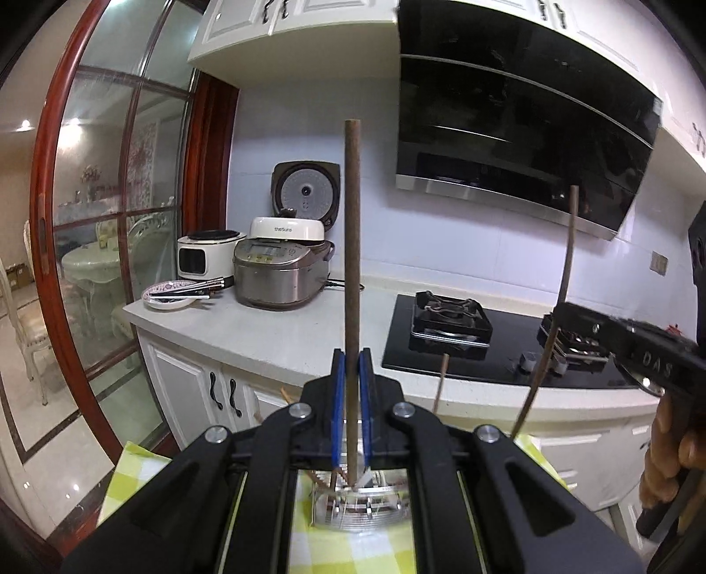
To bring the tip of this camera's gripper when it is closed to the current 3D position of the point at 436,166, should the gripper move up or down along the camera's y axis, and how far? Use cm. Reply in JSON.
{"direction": "up", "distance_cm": 41.3}

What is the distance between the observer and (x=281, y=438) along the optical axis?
0.067m

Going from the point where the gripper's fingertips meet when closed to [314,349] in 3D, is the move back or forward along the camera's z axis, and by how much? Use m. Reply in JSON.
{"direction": "forward", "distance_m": 0.442}

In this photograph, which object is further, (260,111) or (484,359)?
(260,111)

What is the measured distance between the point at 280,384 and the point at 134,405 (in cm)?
87.1

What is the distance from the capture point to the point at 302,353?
0.556 m

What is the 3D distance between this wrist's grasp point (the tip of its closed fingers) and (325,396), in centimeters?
4.1

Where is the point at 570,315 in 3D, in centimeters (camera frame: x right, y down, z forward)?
(14.9, 1.7, 14.1)

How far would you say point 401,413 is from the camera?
7.7 cm

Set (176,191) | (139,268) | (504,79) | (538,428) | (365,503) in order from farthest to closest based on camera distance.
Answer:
(176,191), (139,268), (504,79), (538,428), (365,503)

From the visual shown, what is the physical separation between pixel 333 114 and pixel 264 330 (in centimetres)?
80.8

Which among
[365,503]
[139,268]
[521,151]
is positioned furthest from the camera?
[139,268]

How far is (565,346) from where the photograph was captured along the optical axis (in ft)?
1.935

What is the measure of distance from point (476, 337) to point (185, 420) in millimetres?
958

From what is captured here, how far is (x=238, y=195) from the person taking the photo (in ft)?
3.462

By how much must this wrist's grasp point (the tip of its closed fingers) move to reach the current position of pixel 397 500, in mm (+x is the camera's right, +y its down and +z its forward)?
(51, 202, 106)

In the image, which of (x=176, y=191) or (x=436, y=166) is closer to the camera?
(x=436, y=166)

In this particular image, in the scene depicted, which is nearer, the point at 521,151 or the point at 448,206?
the point at 521,151

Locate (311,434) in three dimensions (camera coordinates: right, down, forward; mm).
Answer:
(-12, 43, 74)

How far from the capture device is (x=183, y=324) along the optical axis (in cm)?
59.9

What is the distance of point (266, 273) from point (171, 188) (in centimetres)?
67.0

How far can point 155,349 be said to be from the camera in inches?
25.70

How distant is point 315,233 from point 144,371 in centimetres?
91.9

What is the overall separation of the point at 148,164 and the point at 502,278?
1411 millimetres

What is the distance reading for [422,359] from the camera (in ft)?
1.851

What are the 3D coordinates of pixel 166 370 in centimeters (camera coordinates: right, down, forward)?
(-56.7, 24.2, 66.4)

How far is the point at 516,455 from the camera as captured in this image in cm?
5.4
